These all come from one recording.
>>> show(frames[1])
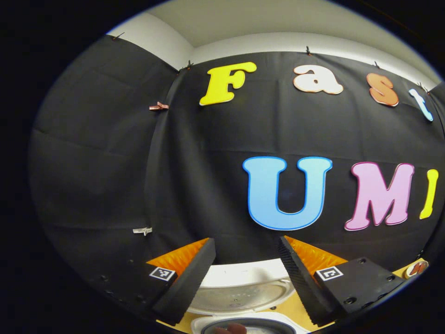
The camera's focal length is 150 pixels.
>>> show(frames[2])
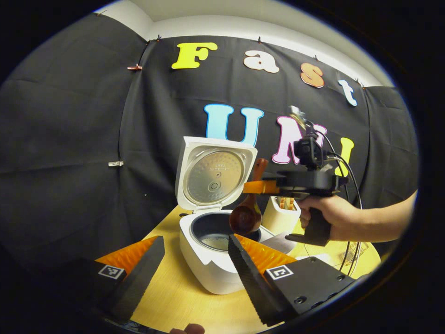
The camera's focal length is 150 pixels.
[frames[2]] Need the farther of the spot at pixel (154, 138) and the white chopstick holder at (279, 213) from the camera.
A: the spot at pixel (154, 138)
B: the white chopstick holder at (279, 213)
A
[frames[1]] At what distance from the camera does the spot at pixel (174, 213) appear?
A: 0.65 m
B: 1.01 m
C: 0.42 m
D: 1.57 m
A
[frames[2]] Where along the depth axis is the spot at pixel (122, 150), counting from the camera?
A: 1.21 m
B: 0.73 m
B
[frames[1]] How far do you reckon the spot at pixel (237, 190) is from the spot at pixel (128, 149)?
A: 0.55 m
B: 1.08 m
A
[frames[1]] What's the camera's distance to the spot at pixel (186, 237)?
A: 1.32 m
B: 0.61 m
B
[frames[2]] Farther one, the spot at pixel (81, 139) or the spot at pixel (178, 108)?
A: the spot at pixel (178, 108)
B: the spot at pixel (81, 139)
A
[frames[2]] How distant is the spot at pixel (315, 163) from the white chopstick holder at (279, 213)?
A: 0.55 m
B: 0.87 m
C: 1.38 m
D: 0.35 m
D
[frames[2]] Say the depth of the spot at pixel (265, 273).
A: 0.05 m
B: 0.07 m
B
